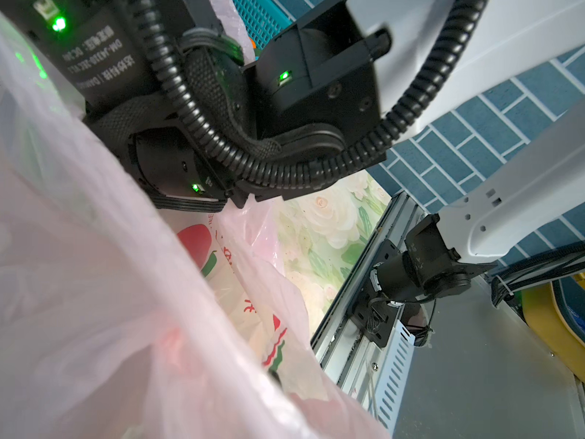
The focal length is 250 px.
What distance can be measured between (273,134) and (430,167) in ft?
1.989

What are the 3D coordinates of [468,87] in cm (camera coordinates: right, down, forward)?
(7.0, -4.9, 11.2)

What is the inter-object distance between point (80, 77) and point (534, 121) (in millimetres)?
666

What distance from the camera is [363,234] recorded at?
18.74 inches

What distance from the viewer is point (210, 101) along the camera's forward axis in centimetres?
8.7

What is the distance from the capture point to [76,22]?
6.5cm

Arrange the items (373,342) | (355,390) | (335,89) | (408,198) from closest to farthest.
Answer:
(335,89) → (355,390) → (373,342) → (408,198)

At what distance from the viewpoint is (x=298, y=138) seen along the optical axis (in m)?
0.097

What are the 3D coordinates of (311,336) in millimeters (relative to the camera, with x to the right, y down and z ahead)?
(24, 142, 314)

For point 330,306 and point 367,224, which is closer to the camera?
point 330,306

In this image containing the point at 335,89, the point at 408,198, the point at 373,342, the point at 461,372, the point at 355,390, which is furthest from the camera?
the point at 408,198

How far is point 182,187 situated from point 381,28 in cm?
9.6

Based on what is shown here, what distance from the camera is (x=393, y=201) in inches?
24.14

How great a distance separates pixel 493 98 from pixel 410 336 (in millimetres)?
435

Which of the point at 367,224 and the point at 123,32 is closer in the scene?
the point at 123,32

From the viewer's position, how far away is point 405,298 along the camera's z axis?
373 mm

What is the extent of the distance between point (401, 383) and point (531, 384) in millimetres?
373

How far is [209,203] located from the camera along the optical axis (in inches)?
4.88

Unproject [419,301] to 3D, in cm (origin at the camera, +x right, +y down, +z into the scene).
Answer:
(17.7, 11.0, 36.4)

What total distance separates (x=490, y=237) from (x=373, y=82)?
24.0 centimetres

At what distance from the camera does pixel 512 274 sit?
0.613 m

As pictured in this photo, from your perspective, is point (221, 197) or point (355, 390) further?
point (355, 390)

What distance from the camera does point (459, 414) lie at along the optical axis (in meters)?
0.385
